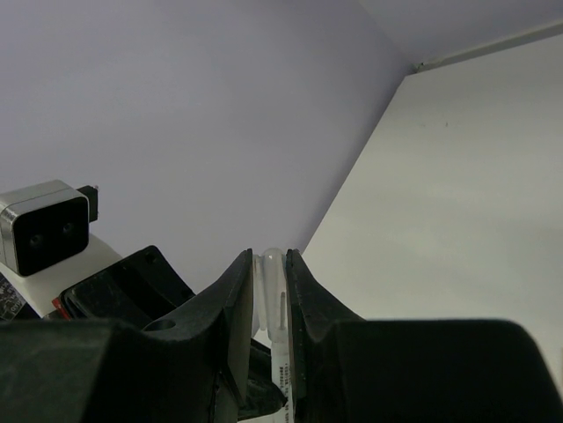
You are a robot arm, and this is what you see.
What's the length of the vector from point (439, 248) to point (368, 111) in centimetres? Number only. 37.2
Which lies at a shorter distance from the camera: point (96, 153) or point (459, 301)? point (459, 301)
From point (227, 13), how far is point (303, 220) in centimetres? Number only. 38.9
How far away does point (335, 107) sit from the point where this was shot in centimetres? Number only. 67.8
How far does point (439, 248) lie from the point of view of this shot in centimetres? Number only. 43.5
depth check: point (303, 220) vs point (227, 13), which is farther point (303, 220)
How far is point (368, 111) from where the picture was taken in centimetres? Number only. 70.7
